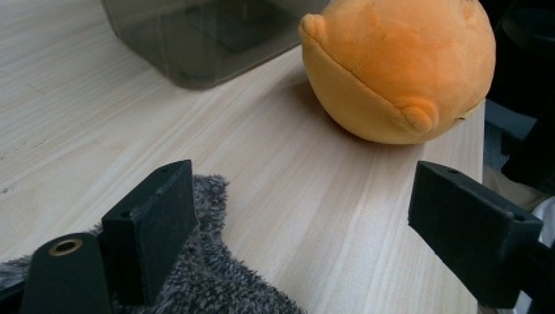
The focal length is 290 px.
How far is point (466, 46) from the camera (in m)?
0.173
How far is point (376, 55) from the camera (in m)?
0.169
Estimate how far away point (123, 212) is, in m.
0.064
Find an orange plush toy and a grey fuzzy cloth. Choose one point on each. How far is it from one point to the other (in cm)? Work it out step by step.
Orange plush toy: at (398, 67), depth ~ 16.6 cm
Grey fuzzy cloth: at (216, 289), depth ~ 11.5 cm
Gap across the image ~ 14.3 cm
Depth gap = 16.6 - 11.5 = 5.1 cm
Straight-line distance = sqrt(gap across the image**2 + depth gap**2) = sqrt(14.3**2 + 5.1**2) = 15.2 cm
